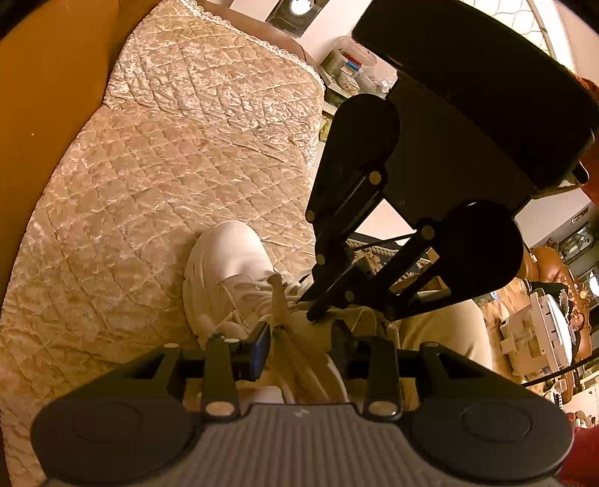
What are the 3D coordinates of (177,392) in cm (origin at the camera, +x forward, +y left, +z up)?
(6.8, 3.6, -3.8)

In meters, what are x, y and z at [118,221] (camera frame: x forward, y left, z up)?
(0.308, 0.244, 0.051)

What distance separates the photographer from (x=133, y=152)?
37.3 cm

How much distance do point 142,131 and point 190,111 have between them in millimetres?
132

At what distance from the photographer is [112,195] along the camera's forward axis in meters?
0.32

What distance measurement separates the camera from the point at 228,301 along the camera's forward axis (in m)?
0.26

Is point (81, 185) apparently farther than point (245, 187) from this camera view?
No

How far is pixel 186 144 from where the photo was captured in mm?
448

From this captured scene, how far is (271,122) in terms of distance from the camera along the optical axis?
585 mm

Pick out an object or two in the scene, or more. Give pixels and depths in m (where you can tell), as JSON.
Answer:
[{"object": "loose laces", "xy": [295, 351]}, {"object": "white shoe", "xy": [227, 270], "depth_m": 0.292}]

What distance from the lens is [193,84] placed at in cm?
46.2

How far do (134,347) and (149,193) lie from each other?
22.2 centimetres

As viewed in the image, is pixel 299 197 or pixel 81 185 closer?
pixel 81 185

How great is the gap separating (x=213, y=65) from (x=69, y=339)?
56.4cm

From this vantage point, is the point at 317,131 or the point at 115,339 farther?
the point at 317,131

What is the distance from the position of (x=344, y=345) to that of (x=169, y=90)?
23.28 inches

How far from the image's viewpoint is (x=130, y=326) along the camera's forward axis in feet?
0.85

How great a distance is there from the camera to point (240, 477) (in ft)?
0.12
